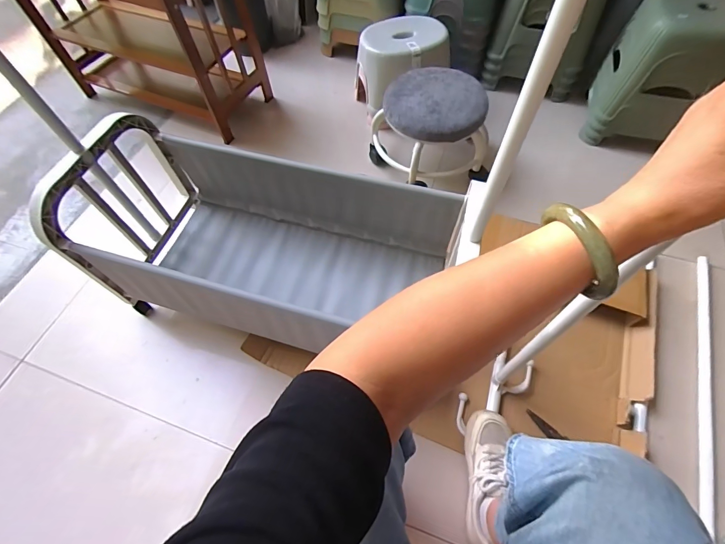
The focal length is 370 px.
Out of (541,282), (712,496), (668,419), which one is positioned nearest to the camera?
(541,282)

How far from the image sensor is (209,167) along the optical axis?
862 mm

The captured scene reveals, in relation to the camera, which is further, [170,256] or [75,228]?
[75,228]

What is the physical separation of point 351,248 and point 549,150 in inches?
34.81

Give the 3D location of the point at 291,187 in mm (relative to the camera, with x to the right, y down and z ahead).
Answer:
(-169, -198, 860)

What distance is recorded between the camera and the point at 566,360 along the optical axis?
0.860 metres

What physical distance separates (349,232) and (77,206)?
2.860 feet

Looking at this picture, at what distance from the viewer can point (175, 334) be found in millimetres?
897

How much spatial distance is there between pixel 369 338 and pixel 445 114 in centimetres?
86.1

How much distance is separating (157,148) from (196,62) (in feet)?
1.011

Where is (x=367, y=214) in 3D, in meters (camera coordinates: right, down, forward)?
(0.010, -0.137, 0.871)

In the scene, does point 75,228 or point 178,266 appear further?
point 75,228

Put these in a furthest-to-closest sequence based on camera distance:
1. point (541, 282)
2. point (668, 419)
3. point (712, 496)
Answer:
point (668, 419) → point (712, 496) → point (541, 282)

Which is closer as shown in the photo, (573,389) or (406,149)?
(573,389)

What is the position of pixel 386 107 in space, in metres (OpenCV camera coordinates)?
(0.064, -0.453, 1.000)

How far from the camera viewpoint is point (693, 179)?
0.206 m

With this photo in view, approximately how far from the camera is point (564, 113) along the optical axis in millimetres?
1241

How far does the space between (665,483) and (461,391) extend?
505mm

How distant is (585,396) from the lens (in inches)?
32.23

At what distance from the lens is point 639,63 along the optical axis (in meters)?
1.040

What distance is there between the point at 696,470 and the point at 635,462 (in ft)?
1.974

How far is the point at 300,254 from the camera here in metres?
0.923

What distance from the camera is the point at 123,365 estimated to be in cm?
83.7
